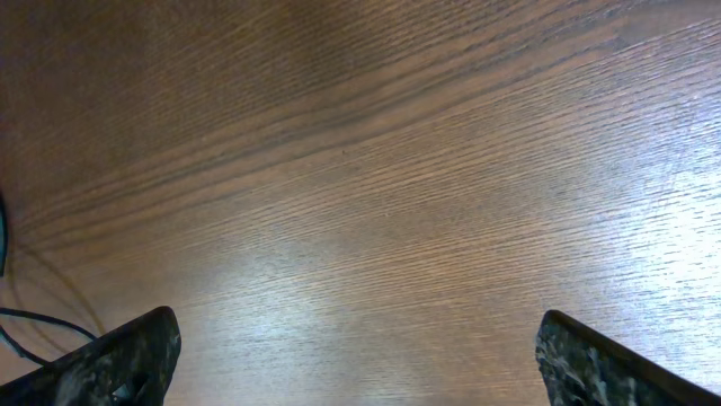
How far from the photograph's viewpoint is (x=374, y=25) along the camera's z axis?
15.5 centimetres

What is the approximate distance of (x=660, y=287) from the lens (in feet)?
0.577

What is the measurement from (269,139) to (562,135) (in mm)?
139

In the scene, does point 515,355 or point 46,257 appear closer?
point 515,355

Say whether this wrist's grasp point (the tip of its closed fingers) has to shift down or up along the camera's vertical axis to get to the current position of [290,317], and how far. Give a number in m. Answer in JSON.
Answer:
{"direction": "down", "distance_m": 0.043}

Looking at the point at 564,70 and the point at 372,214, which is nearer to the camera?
the point at 564,70

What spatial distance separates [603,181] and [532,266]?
5.4cm

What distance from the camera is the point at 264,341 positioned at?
0.866 ft

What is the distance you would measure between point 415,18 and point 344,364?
0.718 ft

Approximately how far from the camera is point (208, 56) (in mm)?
179

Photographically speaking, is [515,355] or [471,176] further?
[515,355]

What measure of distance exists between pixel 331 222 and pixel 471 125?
0.090 meters

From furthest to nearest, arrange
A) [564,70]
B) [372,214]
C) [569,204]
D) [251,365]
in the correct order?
[251,365] → [372,214] → [569,204] → [564,70]

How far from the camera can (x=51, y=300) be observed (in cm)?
30.7

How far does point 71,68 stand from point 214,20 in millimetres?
97

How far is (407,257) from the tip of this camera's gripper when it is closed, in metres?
0.111

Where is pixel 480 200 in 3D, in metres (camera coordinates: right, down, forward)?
(0.060, -0.001, 0.178)

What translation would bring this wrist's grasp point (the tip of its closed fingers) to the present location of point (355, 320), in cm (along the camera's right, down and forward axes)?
(-0.1, 4.1, 13.9)

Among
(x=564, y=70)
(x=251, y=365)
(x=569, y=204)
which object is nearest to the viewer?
(x=564, y=70)

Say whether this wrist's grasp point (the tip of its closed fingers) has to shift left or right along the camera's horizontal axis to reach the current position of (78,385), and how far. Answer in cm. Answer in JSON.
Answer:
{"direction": "left", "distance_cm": 4.8}

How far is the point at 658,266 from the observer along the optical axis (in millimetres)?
172

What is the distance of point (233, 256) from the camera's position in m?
0.234

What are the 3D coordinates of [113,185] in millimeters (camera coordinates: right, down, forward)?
(-156, -10, 232)

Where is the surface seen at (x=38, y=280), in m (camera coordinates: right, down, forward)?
(-0.262, 0.065, 0.298)

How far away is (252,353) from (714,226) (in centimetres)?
28.1

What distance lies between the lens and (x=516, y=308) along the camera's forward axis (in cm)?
20.1

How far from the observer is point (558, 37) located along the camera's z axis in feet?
0.465
